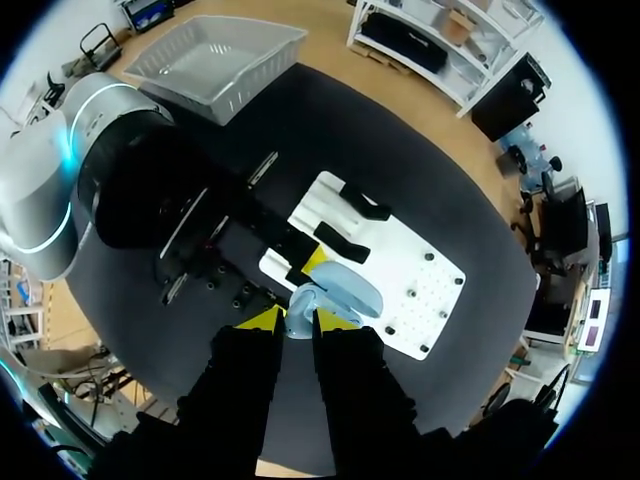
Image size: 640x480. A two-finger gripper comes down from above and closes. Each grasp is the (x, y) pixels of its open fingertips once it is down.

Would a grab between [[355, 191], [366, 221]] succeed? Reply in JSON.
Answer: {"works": false, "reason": "too_narrow"}

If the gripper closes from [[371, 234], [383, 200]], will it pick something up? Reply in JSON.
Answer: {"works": true}

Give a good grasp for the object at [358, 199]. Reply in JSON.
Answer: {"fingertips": [[352, 219], [368, 193]]}

